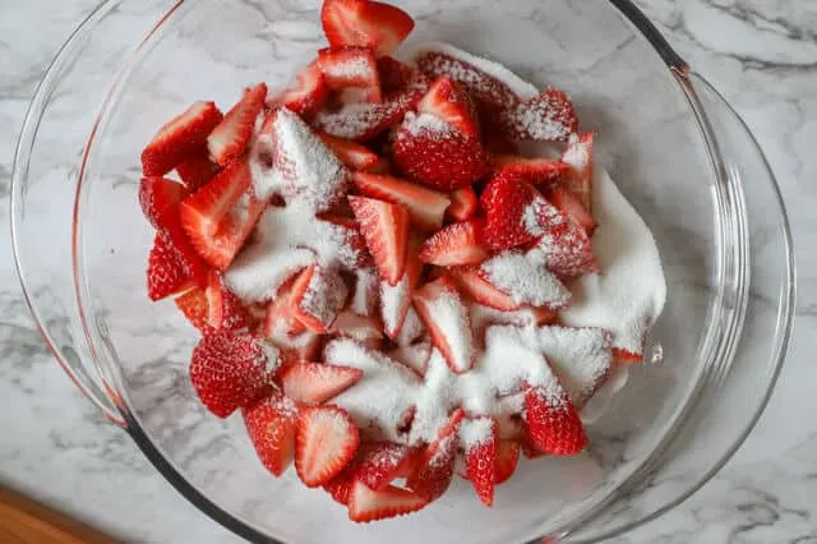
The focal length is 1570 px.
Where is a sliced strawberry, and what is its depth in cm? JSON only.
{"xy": [221, 215], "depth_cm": 49.6}
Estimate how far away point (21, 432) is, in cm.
57.7
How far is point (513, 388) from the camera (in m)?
0.499
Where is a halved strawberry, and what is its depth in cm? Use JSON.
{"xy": [406, 197], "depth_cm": 49.9}
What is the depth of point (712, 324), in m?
0.528
